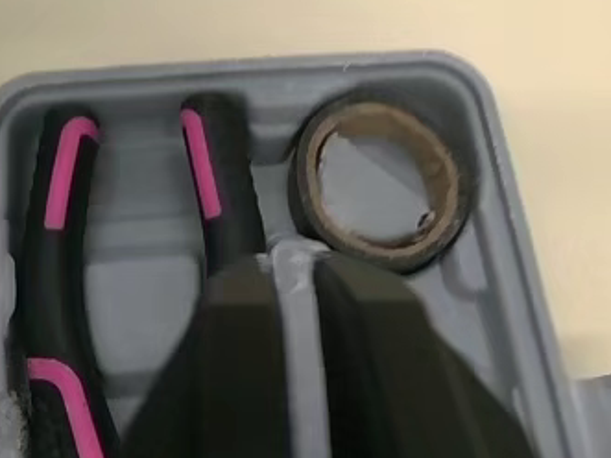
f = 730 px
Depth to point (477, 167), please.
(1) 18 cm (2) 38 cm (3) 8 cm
(1) 18 cm
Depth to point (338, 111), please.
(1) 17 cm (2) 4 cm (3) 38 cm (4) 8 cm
(1) 17 cm
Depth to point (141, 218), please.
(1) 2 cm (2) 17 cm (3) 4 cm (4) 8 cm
(2) 17 cm
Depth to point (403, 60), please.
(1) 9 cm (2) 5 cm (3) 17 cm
(3) 17 cm
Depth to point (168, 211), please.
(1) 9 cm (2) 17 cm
(2) 17 cm
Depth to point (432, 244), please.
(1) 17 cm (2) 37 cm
(1) 17 cm
